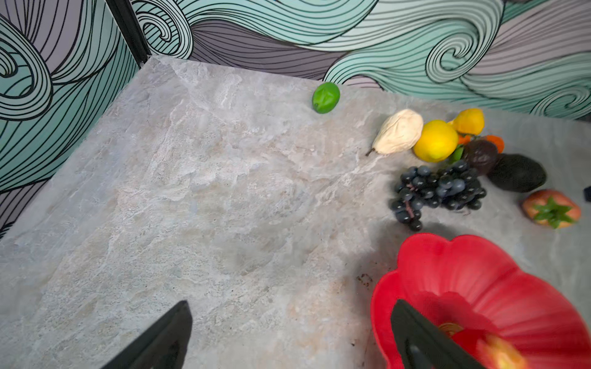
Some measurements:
Input: If something is placed just left of the lemon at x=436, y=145 in the picture, is it on the side of the lemon that faces the lime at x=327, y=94?
a: no b: yes
Output: b
Input: Which way, left or right, should a helper shove the pear, as seen by the camera, so the gap between it and the gripper grows?
a: left b: right
Output: b
Input: To bring the pear to the middle of the view, should the image content be dragged left or right?
a: left b: right
Output: a
Input: If the wrist camera were rolled a half turn about its viewing axis before the shot, which side of the lime would the lemon appear on, right or left?
a: right b: left
Output: b
